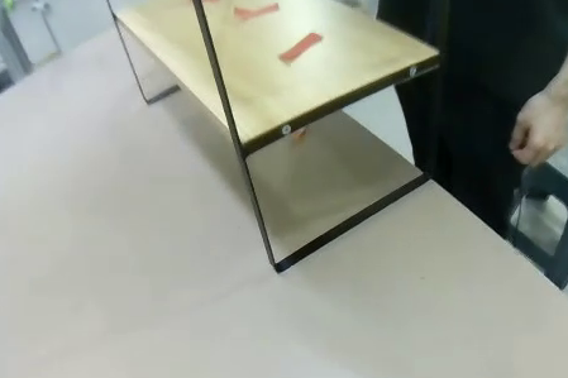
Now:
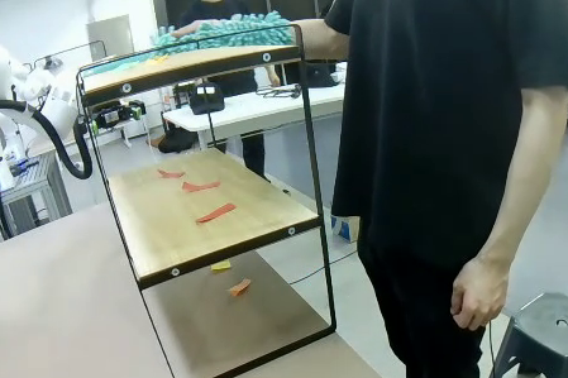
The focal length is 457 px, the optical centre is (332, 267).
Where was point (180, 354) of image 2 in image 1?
[254, 217]
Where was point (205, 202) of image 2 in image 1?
[276, 33]
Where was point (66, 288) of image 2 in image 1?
[73, 152]
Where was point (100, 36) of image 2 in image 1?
out of view
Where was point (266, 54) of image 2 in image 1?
out of view
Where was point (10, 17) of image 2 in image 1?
out of view
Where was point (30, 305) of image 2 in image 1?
[33, 182]
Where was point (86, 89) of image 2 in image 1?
out of view
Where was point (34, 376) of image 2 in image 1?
[69, 273]
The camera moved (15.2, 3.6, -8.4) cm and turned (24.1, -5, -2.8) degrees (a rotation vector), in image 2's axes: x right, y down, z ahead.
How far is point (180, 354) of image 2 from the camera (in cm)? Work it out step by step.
Match in image 1: (254, 217)
Lens distortion: too large to triangulate
Estimated depth ≈ 56.0 cm
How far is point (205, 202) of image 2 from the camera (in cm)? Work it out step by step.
Match in image 1: (276, 33)
Lens distortion: too large to triangulate
Estimated depth ≈ 56.0 cm
